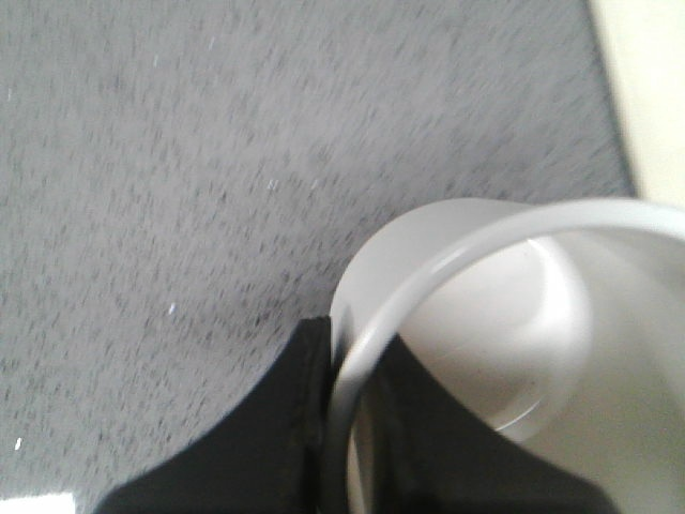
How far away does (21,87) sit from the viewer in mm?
332

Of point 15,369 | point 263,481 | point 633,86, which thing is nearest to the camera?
point 263,481

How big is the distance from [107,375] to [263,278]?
0.328ft

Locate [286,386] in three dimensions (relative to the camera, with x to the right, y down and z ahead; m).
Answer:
(-0.010, 0.026, 0.088)

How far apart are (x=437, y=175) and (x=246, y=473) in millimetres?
234

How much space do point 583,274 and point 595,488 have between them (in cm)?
11.7

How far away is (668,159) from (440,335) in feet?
0.54

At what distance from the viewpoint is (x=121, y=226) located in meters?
0.30

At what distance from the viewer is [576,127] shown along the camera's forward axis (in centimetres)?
27.2

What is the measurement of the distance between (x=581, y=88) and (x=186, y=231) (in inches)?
8.90

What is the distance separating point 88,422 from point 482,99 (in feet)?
0.90

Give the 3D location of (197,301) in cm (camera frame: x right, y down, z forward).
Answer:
(-8.0, 3.7, 28.8)

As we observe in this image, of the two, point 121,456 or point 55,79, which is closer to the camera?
point 121,456

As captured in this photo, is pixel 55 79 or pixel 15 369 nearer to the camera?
pixel 15 369

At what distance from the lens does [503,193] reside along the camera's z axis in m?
0.27

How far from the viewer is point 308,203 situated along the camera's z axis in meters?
0.29

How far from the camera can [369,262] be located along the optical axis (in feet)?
0.52

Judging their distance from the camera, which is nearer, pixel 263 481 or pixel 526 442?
pixel 263 481

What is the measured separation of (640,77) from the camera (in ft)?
0.88

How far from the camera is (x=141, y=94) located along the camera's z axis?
317mm

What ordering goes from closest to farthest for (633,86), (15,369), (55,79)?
1. (633,86)
2. (15,369)
3. (55,79)

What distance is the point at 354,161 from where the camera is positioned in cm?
28.9

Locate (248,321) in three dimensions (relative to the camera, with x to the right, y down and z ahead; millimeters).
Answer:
(-51, 48, 282)
